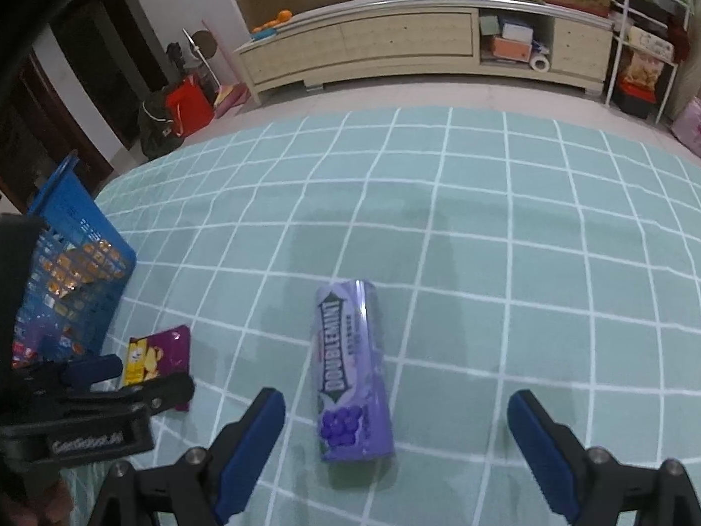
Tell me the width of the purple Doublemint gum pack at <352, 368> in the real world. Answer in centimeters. 3.0 cm
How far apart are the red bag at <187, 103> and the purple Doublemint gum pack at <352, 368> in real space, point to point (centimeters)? 197.7 cm
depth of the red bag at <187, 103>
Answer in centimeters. 115.7 cm
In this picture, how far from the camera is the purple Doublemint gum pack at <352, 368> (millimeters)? 126 mm
